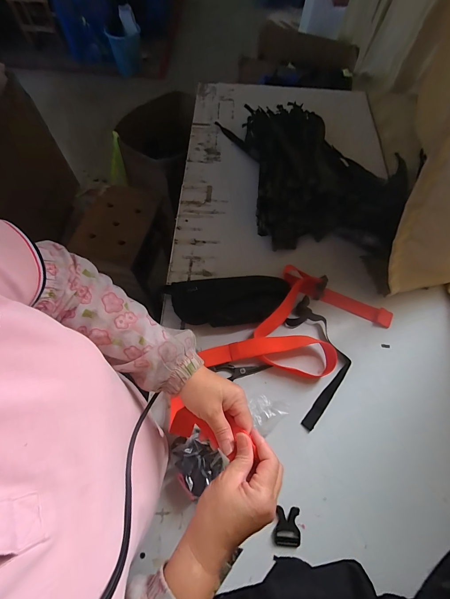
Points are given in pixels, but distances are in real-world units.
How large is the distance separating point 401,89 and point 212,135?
0.780 m

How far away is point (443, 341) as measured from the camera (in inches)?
25.01

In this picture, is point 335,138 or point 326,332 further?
point 335,138

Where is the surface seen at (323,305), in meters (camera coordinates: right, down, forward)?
(0.243, 0.014, 0.667)

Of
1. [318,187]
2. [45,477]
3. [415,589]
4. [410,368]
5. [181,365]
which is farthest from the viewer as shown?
[318,187]

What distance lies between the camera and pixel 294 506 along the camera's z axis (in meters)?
0.498

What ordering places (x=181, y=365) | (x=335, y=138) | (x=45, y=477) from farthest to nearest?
(x=335, y=138)
(x=181, y=365)
(x=45, y=477)

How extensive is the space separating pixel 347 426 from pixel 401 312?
1.005 feet

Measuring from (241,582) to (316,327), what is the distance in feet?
1.605

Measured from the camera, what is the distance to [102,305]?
0.326 m

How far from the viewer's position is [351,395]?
23.06 inches

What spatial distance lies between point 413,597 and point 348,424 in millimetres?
262

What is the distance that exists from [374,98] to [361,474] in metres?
1.277

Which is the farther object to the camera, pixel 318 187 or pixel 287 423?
pixel 318 187

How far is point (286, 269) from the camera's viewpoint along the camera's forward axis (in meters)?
0.672

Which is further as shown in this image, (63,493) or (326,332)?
(326,332)

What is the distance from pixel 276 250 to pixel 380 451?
1.640 feet

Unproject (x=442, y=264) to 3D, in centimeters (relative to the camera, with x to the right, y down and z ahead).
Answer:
(46.3, -7.4, 57.9)

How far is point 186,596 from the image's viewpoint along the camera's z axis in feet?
0.820

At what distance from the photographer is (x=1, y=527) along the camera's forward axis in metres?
0.151

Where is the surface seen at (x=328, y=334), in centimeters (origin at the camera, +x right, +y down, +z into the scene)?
(24.6, 8.3, 64.8)

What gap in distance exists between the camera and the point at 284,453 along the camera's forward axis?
20.93 inches

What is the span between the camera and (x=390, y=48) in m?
1.115
